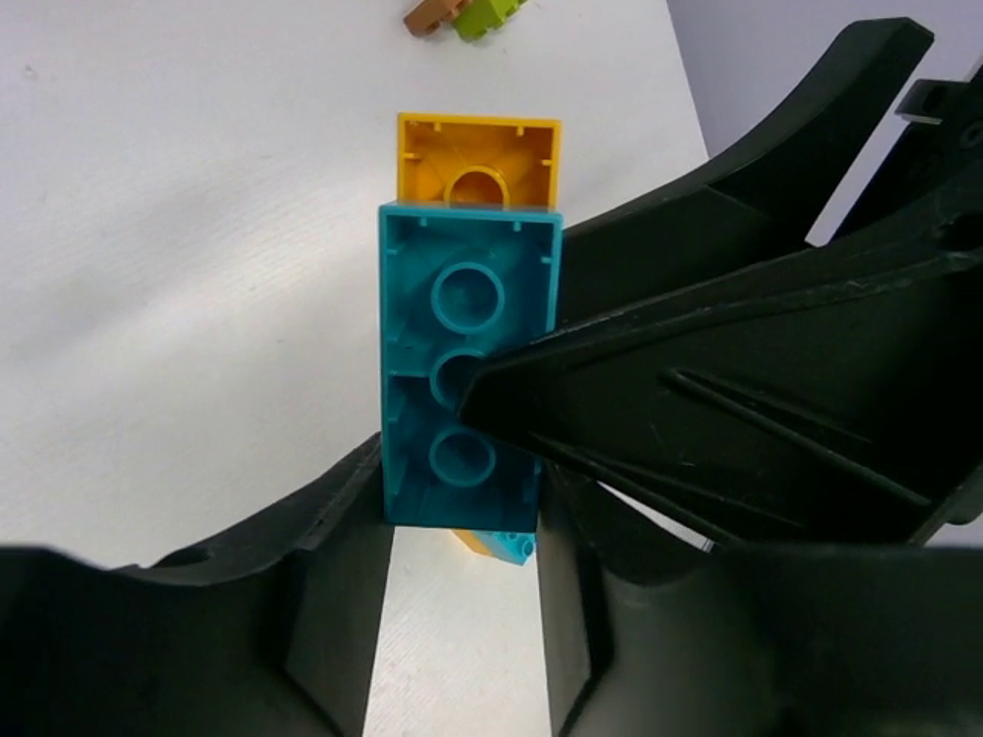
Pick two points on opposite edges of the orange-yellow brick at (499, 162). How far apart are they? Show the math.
True span ~ 3.1 cm
Opposite edges: (396, 157), (557, 165)
Apparent span = sqrt((557 - 396)**2 + (165 - 157)**2) = 161 px
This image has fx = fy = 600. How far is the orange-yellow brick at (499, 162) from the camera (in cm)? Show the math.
Distance from the camera = focal length * true span / apparent span = 600 * 3.1 / 161 = 11.6 cm
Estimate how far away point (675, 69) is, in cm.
51.3
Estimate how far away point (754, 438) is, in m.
0.102
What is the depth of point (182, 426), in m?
0.240
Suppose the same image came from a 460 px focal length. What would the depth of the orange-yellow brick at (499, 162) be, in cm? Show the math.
Distance from the camera = focal length * true span / apparent span = 460 * 3.1 / 161 = 8.9 cm
